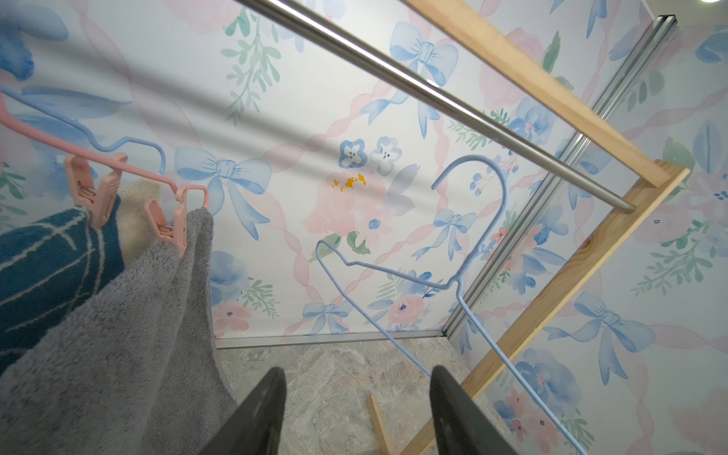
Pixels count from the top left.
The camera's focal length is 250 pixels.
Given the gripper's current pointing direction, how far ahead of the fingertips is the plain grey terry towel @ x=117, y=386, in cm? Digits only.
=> 5.1
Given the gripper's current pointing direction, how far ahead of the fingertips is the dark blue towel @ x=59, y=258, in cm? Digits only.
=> 10.0
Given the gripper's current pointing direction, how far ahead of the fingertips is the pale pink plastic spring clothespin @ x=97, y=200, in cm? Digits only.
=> 13.2
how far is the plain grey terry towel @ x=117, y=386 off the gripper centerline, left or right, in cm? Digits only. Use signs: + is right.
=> -16.9
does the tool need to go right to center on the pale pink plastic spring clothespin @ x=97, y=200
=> No.
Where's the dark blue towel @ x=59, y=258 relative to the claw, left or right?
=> left
